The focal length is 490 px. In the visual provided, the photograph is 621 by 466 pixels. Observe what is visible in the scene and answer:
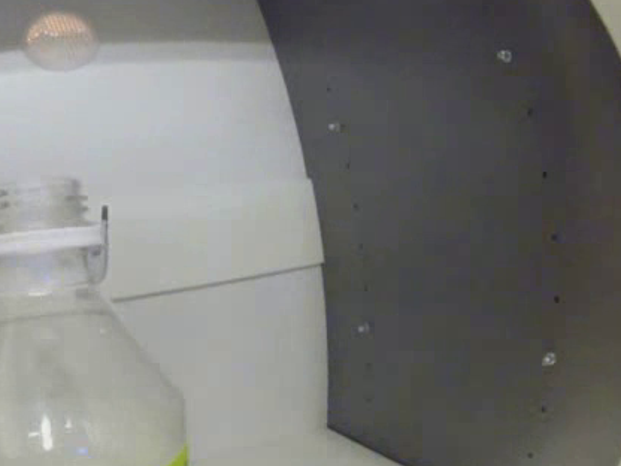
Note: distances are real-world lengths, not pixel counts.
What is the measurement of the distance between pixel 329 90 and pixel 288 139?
71mm

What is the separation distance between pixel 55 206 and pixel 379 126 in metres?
0.278

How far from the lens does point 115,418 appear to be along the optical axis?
0.280ft

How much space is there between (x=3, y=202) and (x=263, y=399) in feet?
1.177

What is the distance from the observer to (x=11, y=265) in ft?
0.283

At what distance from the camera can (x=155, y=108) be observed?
36.3cm

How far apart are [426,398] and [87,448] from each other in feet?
0.943

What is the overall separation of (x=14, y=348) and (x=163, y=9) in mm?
395

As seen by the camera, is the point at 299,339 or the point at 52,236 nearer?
the point at 52,236

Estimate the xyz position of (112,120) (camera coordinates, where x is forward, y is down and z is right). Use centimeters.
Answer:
(34.3, -10.3, -15.0)

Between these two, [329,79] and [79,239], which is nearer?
[79,239]

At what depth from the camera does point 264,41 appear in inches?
16.76

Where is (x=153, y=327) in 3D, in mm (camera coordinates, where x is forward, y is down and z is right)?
(349, 84, -119)

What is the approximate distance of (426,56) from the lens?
0.281 metres

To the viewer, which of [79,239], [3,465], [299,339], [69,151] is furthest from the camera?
[299,339]

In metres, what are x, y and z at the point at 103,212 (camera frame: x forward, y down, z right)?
(0.326, -0.017, -0.151)

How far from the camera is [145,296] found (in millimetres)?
347

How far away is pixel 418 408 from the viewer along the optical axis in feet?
1.070

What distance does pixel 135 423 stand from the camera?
0.288 ft

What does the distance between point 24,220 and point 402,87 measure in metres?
0.275

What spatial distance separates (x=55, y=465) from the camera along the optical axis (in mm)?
73

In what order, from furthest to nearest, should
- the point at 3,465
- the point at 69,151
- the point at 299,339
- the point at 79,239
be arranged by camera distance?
1. the point at 299,339
2. the point at 69,151
3. the point at 79,239
4. the point at 3,465
